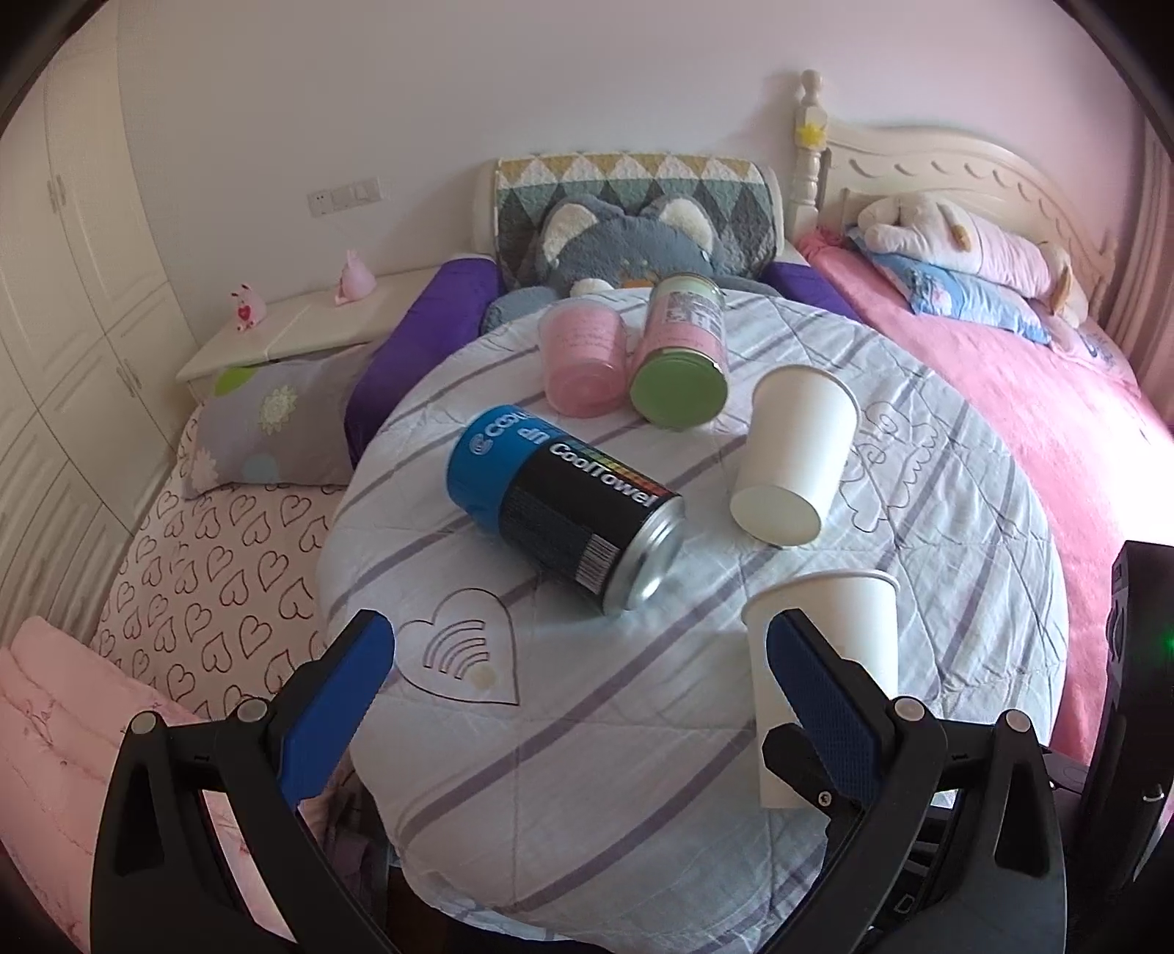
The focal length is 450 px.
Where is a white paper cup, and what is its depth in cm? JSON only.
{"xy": [805, 419], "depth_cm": 22.3}
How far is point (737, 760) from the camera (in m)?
0.16
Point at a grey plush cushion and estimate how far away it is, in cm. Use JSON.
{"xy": [271, 422], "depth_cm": 84.9}
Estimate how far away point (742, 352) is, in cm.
36.7
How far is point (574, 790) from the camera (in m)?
0.16
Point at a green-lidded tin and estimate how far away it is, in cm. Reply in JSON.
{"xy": [679, 389], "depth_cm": 28.2}
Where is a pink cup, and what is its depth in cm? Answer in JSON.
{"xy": [580, 332], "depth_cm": 29.5}
